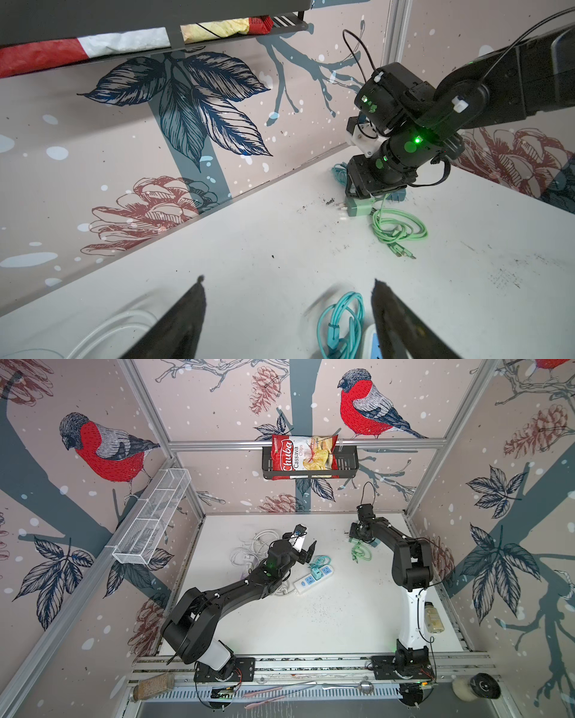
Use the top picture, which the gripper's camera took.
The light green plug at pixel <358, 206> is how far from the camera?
413 mm.
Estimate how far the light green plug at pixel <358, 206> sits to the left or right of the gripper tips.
Right by 151 mm.
